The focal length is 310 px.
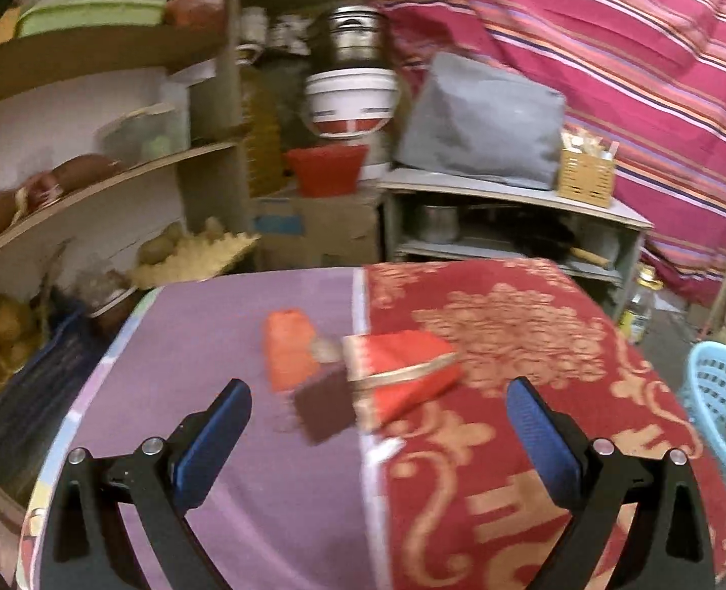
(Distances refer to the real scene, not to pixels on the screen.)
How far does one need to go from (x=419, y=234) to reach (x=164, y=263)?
0.722m

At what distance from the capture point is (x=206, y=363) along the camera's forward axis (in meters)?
0.318

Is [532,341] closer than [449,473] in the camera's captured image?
No

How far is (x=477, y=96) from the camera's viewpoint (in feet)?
2.180

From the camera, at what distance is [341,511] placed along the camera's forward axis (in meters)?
0.182

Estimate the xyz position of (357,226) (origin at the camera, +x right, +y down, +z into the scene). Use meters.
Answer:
(-0.012, -0.158, 0.713)

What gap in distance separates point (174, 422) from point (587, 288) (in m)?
1.182

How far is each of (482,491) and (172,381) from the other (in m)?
0.320

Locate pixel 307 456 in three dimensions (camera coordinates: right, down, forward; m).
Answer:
(-0.046, 0.128, 0.224)

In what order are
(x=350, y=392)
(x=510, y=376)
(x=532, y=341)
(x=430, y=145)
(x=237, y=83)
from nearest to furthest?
(x=350, y=392), (x=510, y=376), (x=532, y=341), (x=237, y=83), (x=430, y=145)

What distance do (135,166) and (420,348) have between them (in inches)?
21.72

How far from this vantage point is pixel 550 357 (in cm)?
29.3

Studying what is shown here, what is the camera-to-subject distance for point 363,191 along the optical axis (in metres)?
0.816

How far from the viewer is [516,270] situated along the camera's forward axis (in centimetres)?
45.0

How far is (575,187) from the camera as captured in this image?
635mm

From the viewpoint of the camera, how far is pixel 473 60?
658 mm

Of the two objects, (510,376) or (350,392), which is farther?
(510,376)

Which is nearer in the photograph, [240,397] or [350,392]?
[240,397]

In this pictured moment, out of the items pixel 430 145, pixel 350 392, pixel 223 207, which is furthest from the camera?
pixel 430 145

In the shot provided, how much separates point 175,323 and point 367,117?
31.10 inches

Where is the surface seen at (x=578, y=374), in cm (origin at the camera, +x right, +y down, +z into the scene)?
(22.5, 8.4, 26.5)

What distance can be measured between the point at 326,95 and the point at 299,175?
12.11 inches

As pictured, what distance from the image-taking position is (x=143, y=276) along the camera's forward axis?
627 millimetres
